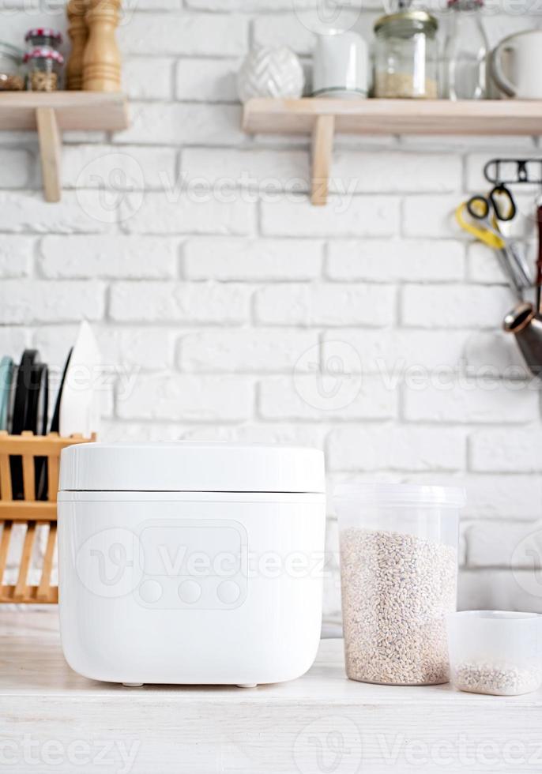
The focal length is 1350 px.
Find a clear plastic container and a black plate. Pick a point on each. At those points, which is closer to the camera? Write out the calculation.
Clear plastic container: at (397, 580), depth ≈ 134.0 cm
Black plate: at (31, 418), depth ≈ 161.4 cm
Comparison: 134.0 < 161.4
Closer: clear plastic container
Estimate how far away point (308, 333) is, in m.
1.842
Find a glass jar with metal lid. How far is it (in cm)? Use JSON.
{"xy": [406, 56], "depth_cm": 178.4}
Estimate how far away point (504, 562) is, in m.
1.822
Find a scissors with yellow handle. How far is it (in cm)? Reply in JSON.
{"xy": [493, 233], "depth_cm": 184.3}
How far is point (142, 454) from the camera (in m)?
1.280
